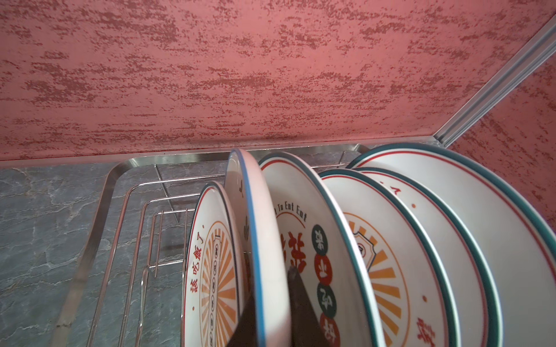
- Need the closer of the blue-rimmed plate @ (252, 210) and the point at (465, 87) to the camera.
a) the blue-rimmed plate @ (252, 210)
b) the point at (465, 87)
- a)
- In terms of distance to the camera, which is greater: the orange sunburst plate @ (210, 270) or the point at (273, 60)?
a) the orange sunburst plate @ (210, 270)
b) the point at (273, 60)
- b)
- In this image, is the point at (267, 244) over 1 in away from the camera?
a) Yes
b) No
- a)
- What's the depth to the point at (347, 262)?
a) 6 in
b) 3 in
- b)
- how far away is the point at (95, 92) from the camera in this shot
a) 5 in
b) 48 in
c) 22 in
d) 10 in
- d)
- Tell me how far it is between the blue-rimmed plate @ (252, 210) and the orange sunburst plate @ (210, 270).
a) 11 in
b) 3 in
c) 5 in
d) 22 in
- c)
